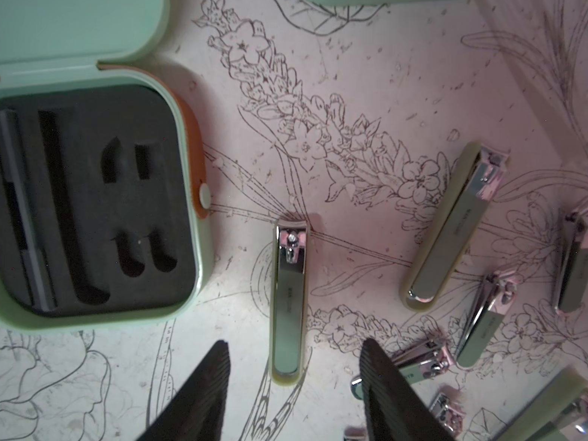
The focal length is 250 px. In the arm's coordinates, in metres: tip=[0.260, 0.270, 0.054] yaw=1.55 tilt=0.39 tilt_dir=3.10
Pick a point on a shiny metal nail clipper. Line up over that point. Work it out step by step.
Shiny metal nail clipper: pixel (287, 318)
Going straight down, the gripper lands at: (296, 310)
Gap right in the picture ≈ -0.005 m
Gap up in the picture ≈ -0.005 m
Picture right, in the arm's axes = (cos(yaw), sin(yaw)) = (cos(1.55), sin(1.55)) = (0.021, 1.000)
Picture up, in the arm's axes = (-sin(yaw), cos(yaw)) = (-1.000, 0.021)
Move = gap right × picture right + gap up × picture up = -0.005 × (0.021, 1.000) + (-0.005) × (-1.000, 0.021) = (0.005, -0.005) m
Target = tip + move = (0.260, 0.270) + (0.005, -0.005) = (0.265, 0.265) m
Distance to move = √(0.005² + (-0.005)²) = 0.007 m
Lined up before the move (within 0.02 m)? 0.007 < 0.02, so yes
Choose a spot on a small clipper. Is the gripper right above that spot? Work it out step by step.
Small clipper: pixel (479, 173)
Going straight down, the gripper lands at: (296, 310)
Gap right in the picture ≈ 0.085 m
Gap up in the picture ≈ 0.066 m
Picture right, in the arm's axes = (cos(yaw), sin(yaw)) = (cos(1.55), sin(1.55)) = (0.021, 1.000)
Picture up, in the arm's axes = (-sin(yaw), cos(yaw)) = (-1.000, 0.021)
Move = gap right × picture right + gap up × picture up = 0.085 × (0.021, 1.000) + 0.066 × (-1.000, 0.021) = (-0.064, 0.086) m
Target = tip + move = (0.260, 0.270) + (-0.064, 0.086) = (0.196, 0.356) m
Distance to move = √((-0.064)² + 0.086²) = 0.107 m
Lined up (within 0.02 m)? 0.107 ≥ 0.02, so no
